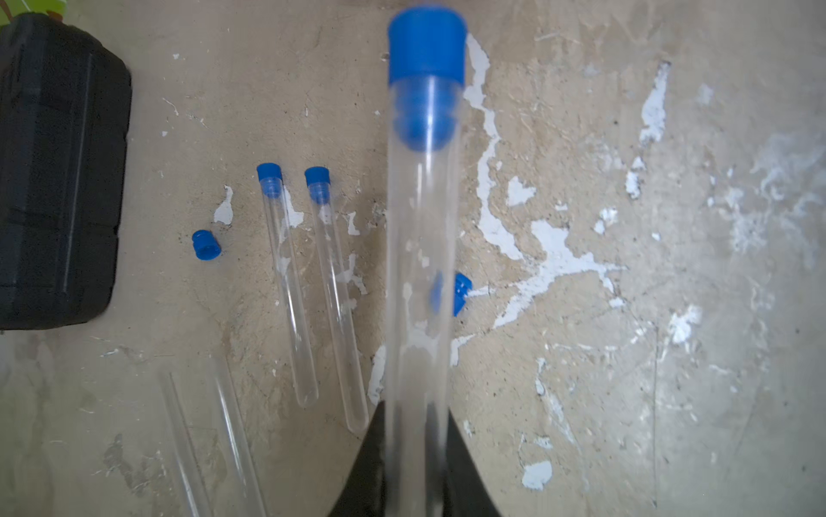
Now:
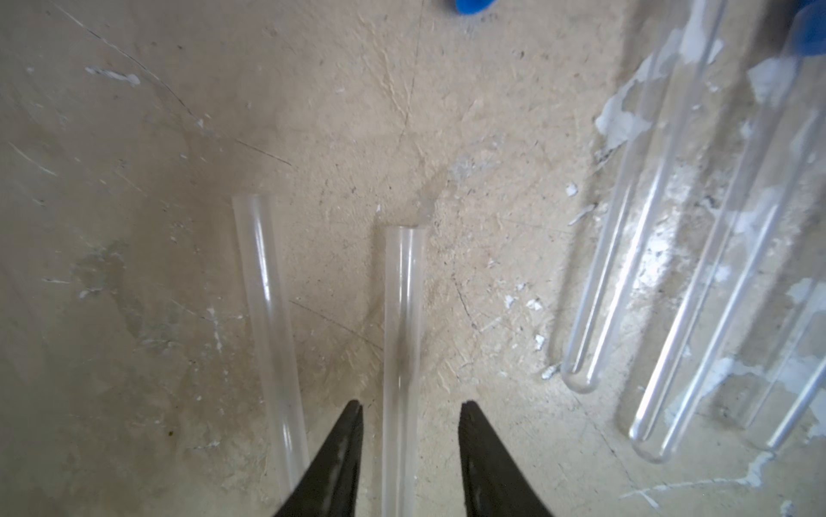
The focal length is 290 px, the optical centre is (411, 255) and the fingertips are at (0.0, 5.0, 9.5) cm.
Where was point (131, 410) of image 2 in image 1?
out of view
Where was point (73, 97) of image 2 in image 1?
[97, 370]
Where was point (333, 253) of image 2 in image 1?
[198, 390]
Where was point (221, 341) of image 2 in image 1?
[165, 469]
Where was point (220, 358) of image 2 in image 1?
[166, 481]
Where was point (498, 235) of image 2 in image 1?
[258, 340]
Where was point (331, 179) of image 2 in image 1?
[189, 353]
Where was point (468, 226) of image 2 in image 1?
[245, 343]
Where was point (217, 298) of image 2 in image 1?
[159, 443]
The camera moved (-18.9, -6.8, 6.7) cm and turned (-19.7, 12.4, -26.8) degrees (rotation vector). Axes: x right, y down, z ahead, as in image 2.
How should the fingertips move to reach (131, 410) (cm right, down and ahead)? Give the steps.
Same point in image 1: out of view, so can't triangulate
Depth by eye ≈ 14.5 cm
Right of the camera ≈ -14.0 cm
Down from the camera ≈ 7.3 cm
Offset = (right, down, depth) - fingertips = (-14.0, 7.3, 14.5) - (0.0, 5.0, 9.5) = (-14.0, 2.3, 5.0) cm
Between the fingers? no
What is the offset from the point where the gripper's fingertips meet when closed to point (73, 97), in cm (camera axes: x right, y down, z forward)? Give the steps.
Same point in image 1: (97, 370)
Lens distortion: small
With the camera's turn undone = (97, 370) rotated by (19.7, -12.4, 26.8) degrees = (-92, 65)
Disparity in x = -92 - 73 = -165 px
Pixels from centre = -92 - 411 = -503 px
Depth = (focal length × move right - pixels from centre × move ahead) / disparity = (290 × (-18.9) - (-503) × 6.7) / (-165) = (-5481 - (-3370.1)) / (-165) = -2110.9 / (-165) = 12.8 cm
Right of the camera ≈ -15.0 cm
Down from the camera ≈ -6.5 cm
Offset = (right, down, depth) - fingertips = (-15.0, -6.5, 12.8) - (0.0, 5.0, 9.5) = (-15.0, -11.5, 3.3) cm
Between the fingers? no
